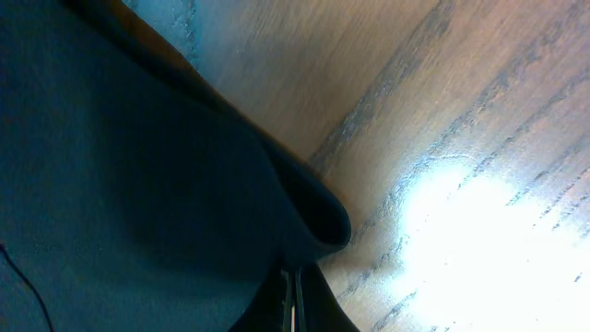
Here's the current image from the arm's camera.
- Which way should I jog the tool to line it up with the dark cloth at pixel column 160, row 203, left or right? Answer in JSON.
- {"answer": "left"}
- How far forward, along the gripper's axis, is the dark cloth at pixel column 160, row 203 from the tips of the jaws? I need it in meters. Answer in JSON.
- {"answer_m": 0.007}
